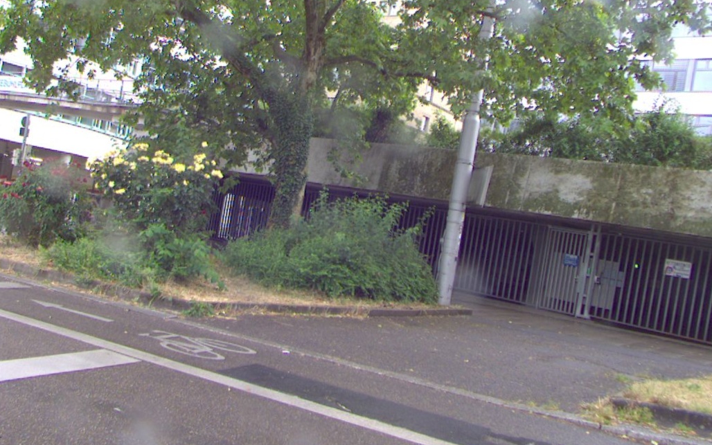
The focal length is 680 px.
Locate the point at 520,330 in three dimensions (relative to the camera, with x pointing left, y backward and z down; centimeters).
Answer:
(-326, -1414, 208)

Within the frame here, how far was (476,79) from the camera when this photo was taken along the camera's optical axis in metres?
10.8

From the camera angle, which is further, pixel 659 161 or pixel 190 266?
pixel 659 161

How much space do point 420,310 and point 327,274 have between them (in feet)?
7.88

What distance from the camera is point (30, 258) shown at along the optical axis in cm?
1186

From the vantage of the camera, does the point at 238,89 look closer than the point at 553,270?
Yes

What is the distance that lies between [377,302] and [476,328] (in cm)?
193

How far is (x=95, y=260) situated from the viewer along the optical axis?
1041cm

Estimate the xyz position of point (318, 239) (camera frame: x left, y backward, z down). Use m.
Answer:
(0.82, -14.44, 0.36)

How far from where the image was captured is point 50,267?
35.5ft

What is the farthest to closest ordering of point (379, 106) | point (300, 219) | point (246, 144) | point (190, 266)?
point (379, 106) → point (246, 144) → point (300, 219) → point (190, 266)

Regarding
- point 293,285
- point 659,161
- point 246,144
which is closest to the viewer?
point 293,285

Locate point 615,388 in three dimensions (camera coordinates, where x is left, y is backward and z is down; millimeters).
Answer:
(-3215, -8968, 1999)

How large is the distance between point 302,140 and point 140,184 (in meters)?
5.76

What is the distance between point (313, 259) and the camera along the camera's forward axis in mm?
12847

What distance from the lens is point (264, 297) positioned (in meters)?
11.6

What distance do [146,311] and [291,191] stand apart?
7.20 metres

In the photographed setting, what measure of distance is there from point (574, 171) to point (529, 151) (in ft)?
5.52

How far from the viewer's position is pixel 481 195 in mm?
15099

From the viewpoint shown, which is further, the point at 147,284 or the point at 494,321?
the point at 494,321

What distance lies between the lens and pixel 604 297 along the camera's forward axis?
19207 millimetres

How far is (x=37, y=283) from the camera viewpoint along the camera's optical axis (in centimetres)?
1022

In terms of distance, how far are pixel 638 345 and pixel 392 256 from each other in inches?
207
